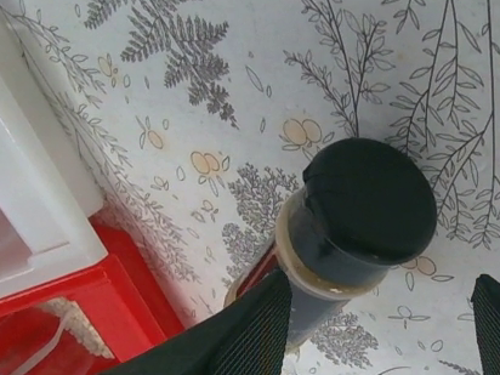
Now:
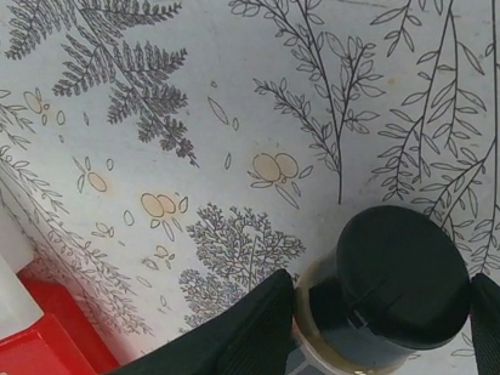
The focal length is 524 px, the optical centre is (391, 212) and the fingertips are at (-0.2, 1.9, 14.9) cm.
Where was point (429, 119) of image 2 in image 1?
[433, 92]
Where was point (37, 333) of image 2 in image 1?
[102, 270]
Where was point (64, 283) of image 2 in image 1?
[128, 230]
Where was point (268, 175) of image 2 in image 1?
[296, 139]
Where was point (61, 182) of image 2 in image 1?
[126, 139]
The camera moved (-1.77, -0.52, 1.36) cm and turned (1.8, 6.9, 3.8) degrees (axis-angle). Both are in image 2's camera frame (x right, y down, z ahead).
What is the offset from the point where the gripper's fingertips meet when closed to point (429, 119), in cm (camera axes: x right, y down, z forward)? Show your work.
Match in image 1: (433, 92)
Lens distortion: small
Without the rotation = (433, 92) rotated by (-1.8, -6.9, -3.8) degrees = (362, 109)
Shift in x = 362 − 429 = -67 px
Pixels from centre = 362 − 391 = -29 px
Depth = (focal length × move right − pixels from centre × move ahead) ÷ shift = (524 × (-1.77) − (-29) × 1.36) ÷ (-67) = (-927.48 − (-39.44)) ÷ (-67) = -888.04 ÷ (-67) = 13.3 cm
Right of the camera = (x − centre x) × depth ÷ focal length = (429 − 391) × 13.3 ÷ 524 = 1.0 cm
Down from the camera = (y − centre y) × depth ÷ focal length = (119 − 212) × 13.3 ÷ 524 = -2.4 cm
Offset = (right, down, depth) − fingertips = (1.0, -2.4, 13.3) − (-0.2, 1.9, 14.9) = (1.2, -4.3, -1.6) cm
If I closed now, would that point be between the fingertips? no
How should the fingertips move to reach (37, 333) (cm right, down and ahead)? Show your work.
Match in image 1: (102, 270)
Lens distortion: too large to triangulate
Depth by eye ≈ 21.9 cm
Right of the camera ≈ -15.0 cm
Down from the camera ≈ 5.1 cm
Offset = (right, down, depth) − fingertips = (-15.0, 5.1, 21.9) − (-0.2, 1.9, 14.9) = (-14.8, 3.2, 7.0) cm
If I closed now, would that point be between the fingertips? no
